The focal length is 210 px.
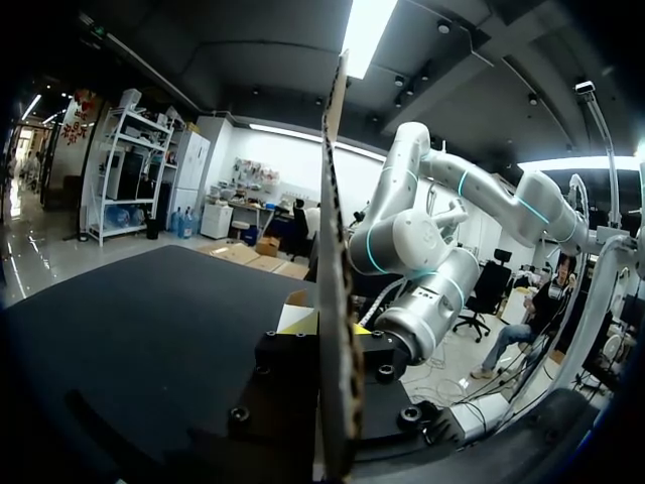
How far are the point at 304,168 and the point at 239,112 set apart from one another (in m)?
2.14

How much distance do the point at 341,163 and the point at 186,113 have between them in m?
4.06

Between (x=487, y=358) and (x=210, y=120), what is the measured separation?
634.4 cm

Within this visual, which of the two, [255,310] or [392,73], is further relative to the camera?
[392,73]

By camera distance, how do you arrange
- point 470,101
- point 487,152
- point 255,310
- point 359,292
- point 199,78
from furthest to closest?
point 487,152, point 199,78, point 470,101, point 359,292, point 255,310

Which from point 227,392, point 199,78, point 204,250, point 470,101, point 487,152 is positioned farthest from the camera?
point 487,152

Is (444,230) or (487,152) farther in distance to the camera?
(487,152)

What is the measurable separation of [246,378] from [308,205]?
4.39 m

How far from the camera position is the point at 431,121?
3505 mm

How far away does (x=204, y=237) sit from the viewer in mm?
3556

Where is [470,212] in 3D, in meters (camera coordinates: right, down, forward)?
(4.420, -0.732, 5.352)

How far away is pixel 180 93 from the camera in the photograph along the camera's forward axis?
284.0cm

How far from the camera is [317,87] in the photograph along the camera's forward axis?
346.4 centimetres

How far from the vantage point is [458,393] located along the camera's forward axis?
1044 millimetres

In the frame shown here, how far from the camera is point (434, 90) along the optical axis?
205.7 cm

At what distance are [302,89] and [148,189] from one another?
3490mm

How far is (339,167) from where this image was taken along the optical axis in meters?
4.89

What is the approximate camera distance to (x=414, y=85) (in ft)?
7.98

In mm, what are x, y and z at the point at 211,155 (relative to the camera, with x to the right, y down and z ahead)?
(-2516, -1791, 4018)

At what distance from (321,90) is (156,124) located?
10.265 ft

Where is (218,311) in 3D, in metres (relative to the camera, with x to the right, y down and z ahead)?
(-0.223, 0.157, 0.388)

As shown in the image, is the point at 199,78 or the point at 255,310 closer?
the point at 255,310

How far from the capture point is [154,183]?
2.61 meters
